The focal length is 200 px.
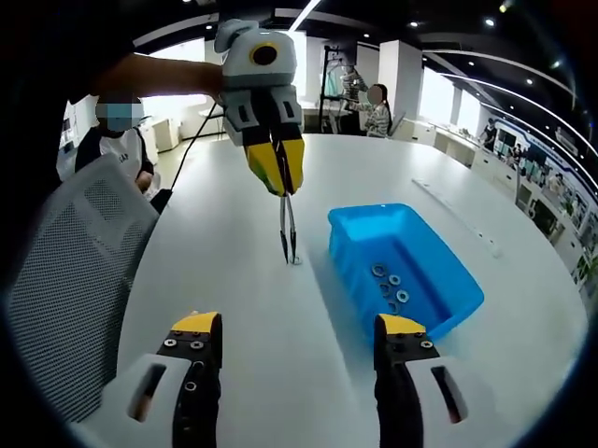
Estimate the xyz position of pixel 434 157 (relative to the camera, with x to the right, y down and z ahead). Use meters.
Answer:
(0.605, -0.321, 0.704)

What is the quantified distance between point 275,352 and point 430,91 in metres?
5.586

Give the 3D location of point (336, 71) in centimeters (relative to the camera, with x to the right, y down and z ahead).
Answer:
(36.2, -156.7, 149.0)

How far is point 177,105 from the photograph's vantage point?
308.2 centimetres

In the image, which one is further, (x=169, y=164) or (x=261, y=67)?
(x=169, y=164)

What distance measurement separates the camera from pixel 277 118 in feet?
0.548

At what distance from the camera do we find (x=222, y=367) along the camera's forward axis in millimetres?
127

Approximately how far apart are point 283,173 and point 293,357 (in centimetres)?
15.7

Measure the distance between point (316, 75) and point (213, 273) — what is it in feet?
14.201

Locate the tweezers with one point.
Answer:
[293, 231]

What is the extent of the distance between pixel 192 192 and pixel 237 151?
0.866ft

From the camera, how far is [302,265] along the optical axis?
0.736ft

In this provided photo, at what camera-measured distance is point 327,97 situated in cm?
160.3

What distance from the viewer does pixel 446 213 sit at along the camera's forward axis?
0.333 meters

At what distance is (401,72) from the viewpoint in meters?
2.709

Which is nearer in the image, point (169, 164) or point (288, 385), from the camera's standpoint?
point (288, 385)

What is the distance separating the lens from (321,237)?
26.4 cm

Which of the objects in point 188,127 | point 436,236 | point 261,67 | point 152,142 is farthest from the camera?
point 188,127
